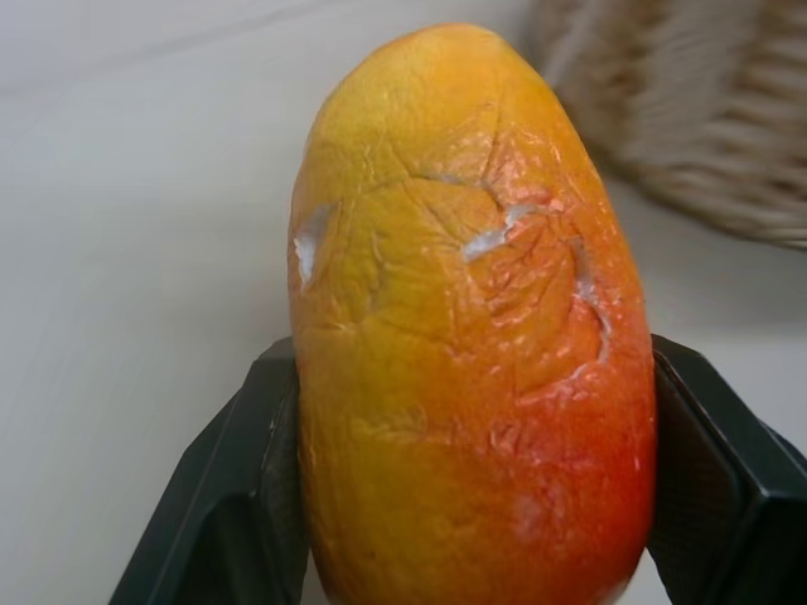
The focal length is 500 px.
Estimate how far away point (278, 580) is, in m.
0.062
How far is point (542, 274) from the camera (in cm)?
6.1
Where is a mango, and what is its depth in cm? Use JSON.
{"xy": [468, 340], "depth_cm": 5.8}
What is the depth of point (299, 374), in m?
0.070
